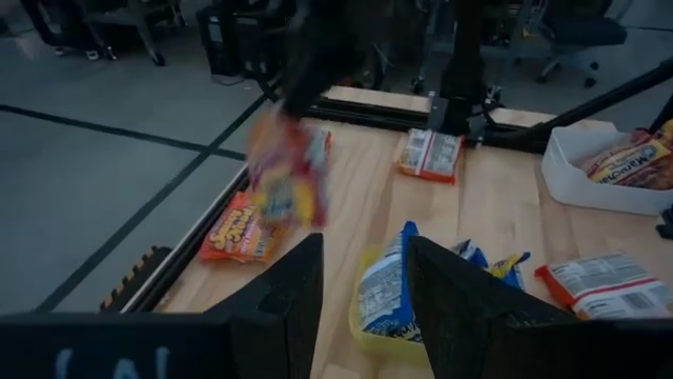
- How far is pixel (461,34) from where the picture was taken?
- about 60.4 centimetres
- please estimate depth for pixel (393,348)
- about 38.2 centimetres
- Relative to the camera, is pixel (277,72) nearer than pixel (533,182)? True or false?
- false
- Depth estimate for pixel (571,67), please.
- about 314.7 centimetres
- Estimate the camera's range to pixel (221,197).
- about 60.3 centimetres
